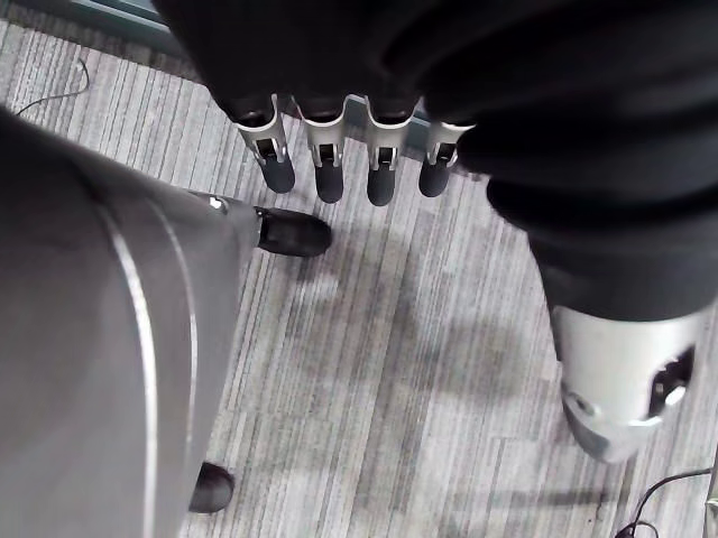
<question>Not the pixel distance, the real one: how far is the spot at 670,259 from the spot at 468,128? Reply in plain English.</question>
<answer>The distance of the spot at 670,259 from the spot at 468,128 is about 5.0 centimetres.</answer>
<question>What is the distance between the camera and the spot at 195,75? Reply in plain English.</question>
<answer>As far as I can tell, the spot at 195,75 is 49.2 centimetres from the camera.</answer>
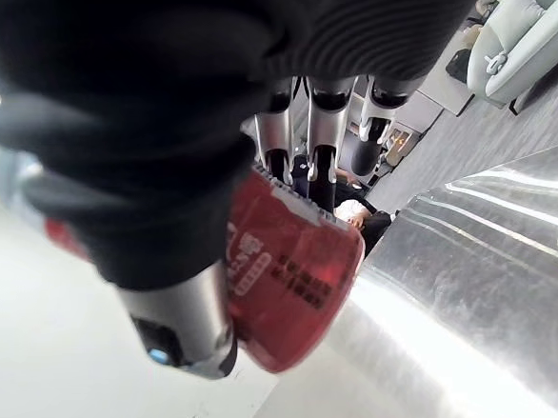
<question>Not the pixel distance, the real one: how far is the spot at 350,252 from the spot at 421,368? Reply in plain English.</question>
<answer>The distance of the spot at 350,252 from the spot at 421,368 is about 24.3 centimetres.</answer>
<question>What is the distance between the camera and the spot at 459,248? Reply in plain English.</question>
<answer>As far as I can tell, the spot at 459,248 is 33.0 centimetres from the camera.</answer>
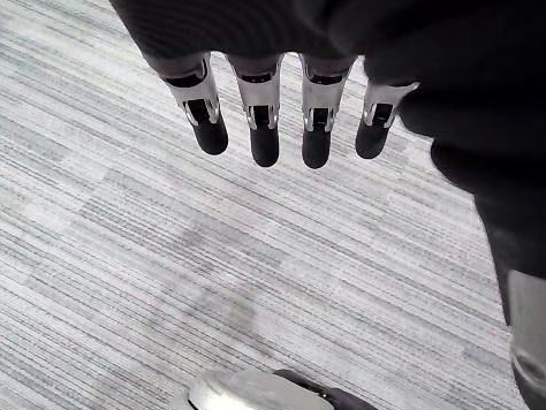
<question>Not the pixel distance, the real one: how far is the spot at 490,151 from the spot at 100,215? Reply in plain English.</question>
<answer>The distance of the spot at 490,151 from the spot at 100,215 is about 65.6 centimetres.</answer>
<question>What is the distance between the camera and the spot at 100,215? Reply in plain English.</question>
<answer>As far as I can tell, the spot at 100,215 is 62.8 centimetres from the camera.</answer>
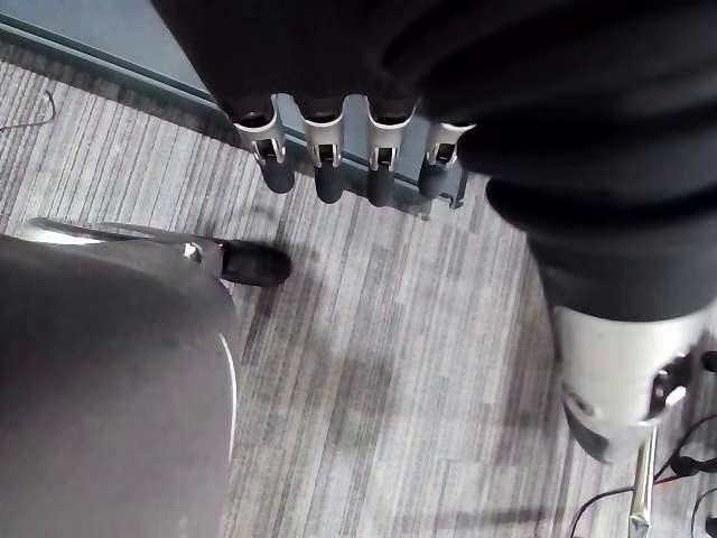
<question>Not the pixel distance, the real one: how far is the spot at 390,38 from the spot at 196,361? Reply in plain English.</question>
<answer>The distance of the spot at 390,38 from the spot at 196,361 is about 14.6 centimetres.</answer>
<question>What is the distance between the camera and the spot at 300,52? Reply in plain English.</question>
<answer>As far as I can tell, the spot at 300,52 is 7.1 centimetres from the camera.</answer>
